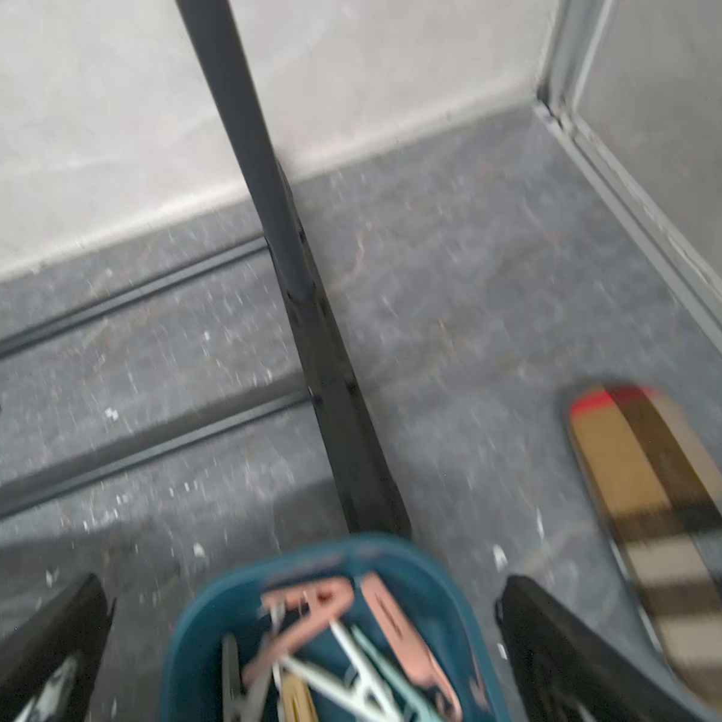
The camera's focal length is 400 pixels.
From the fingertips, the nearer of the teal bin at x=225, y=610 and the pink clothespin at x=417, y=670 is the pink clothespin.
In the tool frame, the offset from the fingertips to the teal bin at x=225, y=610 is 49 mm left, 130 mm down and 82 mm forward.
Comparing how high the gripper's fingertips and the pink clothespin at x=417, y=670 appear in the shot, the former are higher.
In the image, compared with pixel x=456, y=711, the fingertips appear higher.
